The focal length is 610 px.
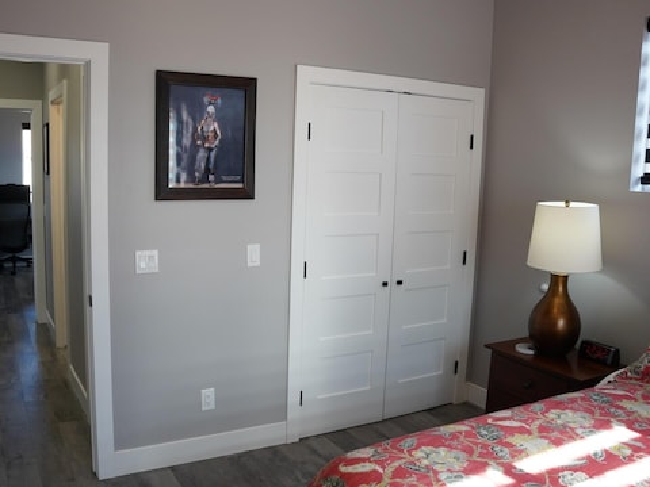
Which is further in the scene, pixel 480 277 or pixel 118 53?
pixel 480 277

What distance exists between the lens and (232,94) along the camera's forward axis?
3007mm

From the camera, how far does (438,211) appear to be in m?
3.82

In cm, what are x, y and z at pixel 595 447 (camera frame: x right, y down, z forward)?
(85, 64, 197)

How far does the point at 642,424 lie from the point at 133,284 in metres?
2.19

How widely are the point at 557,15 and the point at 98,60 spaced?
2488 mm

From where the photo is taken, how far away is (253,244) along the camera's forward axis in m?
3.19

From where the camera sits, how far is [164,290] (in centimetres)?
297

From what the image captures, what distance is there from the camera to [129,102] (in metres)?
2.77

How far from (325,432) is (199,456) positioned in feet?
2.52

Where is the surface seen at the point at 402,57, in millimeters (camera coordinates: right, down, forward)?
(445, -1070, 3521)

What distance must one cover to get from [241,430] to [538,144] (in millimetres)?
2356

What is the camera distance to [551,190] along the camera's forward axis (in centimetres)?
354

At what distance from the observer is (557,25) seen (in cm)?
347

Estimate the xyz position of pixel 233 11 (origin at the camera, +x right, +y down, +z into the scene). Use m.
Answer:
(-0.45, -1.14, 2.96)

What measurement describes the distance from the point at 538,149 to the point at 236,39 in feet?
6.08

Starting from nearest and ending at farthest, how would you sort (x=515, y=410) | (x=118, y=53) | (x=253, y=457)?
(x=515, y=410) → (x=118, y=53) → (x=253, y=457)

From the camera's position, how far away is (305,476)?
3077mm

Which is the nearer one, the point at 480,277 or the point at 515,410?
the point at 515,410

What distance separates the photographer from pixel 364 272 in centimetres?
358

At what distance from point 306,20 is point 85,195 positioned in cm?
144

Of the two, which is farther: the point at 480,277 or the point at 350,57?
the point at 480,277

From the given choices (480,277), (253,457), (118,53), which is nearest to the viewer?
(118,53)
